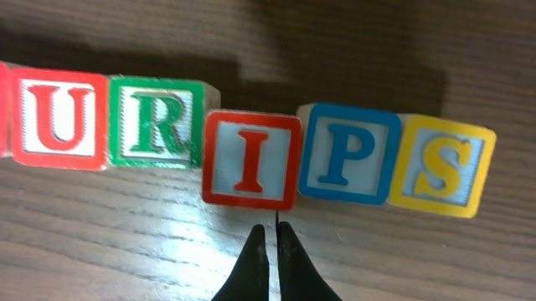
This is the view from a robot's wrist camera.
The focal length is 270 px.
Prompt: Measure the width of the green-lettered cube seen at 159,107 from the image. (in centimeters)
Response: Something like 2.8 centimeters.

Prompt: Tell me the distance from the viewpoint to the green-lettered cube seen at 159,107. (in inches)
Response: I'd say 3.2 inches.

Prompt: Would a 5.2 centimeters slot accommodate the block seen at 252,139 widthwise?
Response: Yes.

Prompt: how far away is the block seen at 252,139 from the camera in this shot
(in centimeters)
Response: Maybe 8.2 centimeters.

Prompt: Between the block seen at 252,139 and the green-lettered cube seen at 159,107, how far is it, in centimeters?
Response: About 3.0 centimeters.

